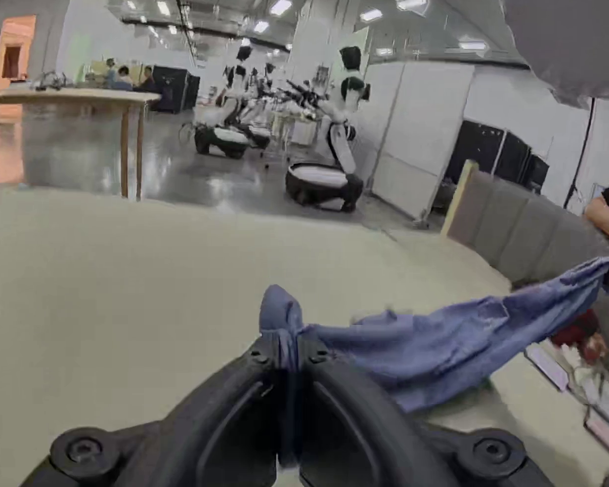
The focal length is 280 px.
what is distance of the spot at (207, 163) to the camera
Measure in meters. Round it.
3.1 meters

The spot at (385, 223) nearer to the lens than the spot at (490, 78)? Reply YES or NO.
YES

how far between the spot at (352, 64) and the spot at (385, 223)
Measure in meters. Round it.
1.5 meters

